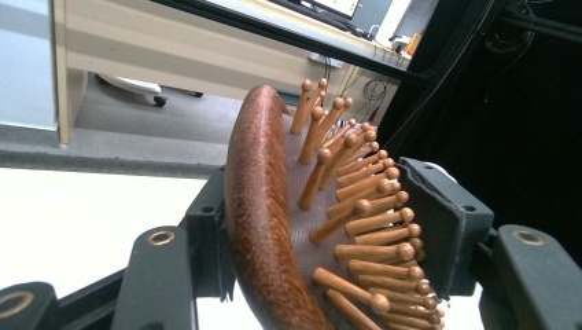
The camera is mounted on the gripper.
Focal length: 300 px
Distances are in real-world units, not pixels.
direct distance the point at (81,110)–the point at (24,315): 5.5 ft
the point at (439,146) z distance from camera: 4.6 ft
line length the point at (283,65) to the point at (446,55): 2.2 ft
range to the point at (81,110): 4.6 ft
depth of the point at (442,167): 4.7 ft
